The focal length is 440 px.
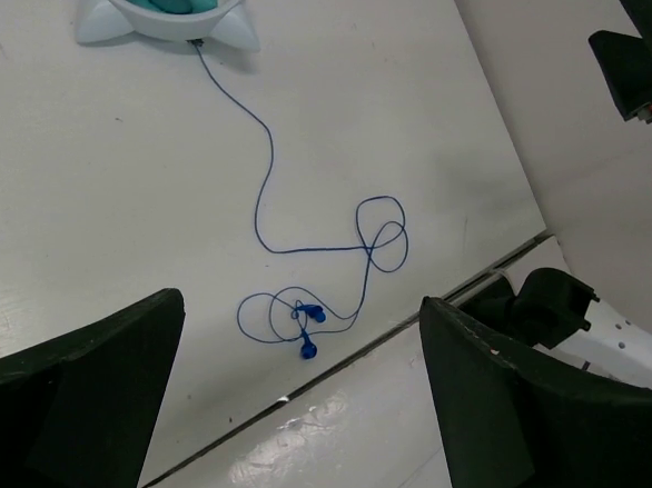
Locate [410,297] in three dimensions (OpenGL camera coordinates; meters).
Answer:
(0.107, -0.069, -0.561)

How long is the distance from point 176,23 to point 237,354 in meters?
0.32

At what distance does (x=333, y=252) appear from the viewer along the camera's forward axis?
507mm

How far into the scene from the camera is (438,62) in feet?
2.36

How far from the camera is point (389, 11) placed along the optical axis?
67.6 cm

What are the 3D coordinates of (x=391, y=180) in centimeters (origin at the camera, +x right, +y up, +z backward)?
(8.7, 8.5, -59.0)

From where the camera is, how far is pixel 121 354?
10.3 centimetres

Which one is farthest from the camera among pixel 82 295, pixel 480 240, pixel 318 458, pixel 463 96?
pixel 463 96

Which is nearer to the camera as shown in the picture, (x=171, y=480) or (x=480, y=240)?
(x=171, y=480)

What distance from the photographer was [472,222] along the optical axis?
2.200 ft

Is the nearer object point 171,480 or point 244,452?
point 171,480

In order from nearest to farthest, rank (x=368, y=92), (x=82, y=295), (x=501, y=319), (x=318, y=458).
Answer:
(x=82, y=295), (x=318, y=458), (x=501, y=319), (x=368, y=92)

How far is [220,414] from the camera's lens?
39.1cm

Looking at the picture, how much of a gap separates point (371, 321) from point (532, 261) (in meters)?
0.37

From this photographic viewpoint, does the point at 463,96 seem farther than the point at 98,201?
Yes

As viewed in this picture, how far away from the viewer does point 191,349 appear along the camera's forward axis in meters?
0.39

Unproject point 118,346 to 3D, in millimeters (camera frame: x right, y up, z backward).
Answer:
(-49, -24, -102)

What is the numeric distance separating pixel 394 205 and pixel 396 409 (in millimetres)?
257

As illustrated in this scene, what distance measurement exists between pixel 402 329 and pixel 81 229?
368 mm

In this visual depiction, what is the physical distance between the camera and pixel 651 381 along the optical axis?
476 mm

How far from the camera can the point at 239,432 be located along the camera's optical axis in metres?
0.40

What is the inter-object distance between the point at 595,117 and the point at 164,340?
778mm

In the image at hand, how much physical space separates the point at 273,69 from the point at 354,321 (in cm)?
31.1
